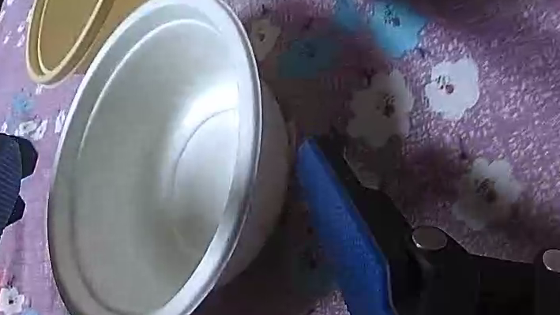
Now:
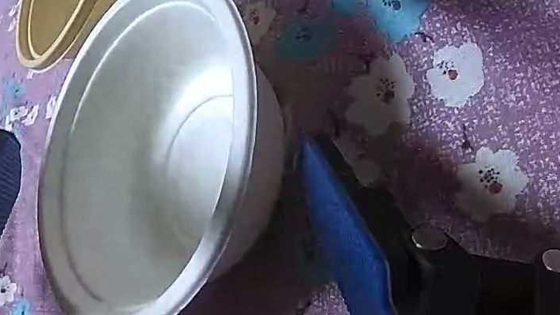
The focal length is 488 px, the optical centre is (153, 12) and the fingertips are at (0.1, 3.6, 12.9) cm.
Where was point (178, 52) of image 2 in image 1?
[185, 69]
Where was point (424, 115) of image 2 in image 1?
[423, 128]
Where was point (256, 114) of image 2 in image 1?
[261, 128]
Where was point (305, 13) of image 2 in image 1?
[308, 31]
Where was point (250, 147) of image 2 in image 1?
[255, 160]
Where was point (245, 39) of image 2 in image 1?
[250, 55]
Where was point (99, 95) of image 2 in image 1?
[109, 112]
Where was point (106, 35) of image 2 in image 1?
[115, 53]
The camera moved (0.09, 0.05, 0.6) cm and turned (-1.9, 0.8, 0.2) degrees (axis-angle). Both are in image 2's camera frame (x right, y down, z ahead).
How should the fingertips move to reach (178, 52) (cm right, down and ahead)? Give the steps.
Same point in image 1: (185, 69)
Lens distortion: small
Corrected for the turn = (185, 69) rotated by (1.9, -0.8, -0.2) degrees = (178, 53)
Shift in y = 53 - 52 = 1 px, too small to triangulate
Depth by eye ~ 18.9 cm
Right of the camera = (x - centre x) * depth / focal length = (178 - 153) * 18.9 / 488 = 1.0 cm
Down from the camera = (y - centre y) * depth / focal length = (52 - 12) * 18.9 / 488 = 1.5 cm
Offset = (right, down, depth) - fingertips = (1.0, 1.5, 18.9) - (0.1, 3.6, 12.9) = (0.9, -2.1, 6.0) cm
Is that point where the fingertips would close? no
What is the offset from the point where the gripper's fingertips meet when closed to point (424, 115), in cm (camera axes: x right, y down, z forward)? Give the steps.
Same point in image 1: (423, 128)
Lens distortion: too large to triangulate
Depth by eye ~ 11.3 cm
Right of the camera ~ 7.2 cm
Down from the camera ~ 2.7 cm
Offset = (right, down, depth) - fingertips = (7.2, 2.7, 11.3) - (0.1, 3.6, 12.9) = (7.1, -0.9, -1.6) cm
Is that point where the fingertips would close? no
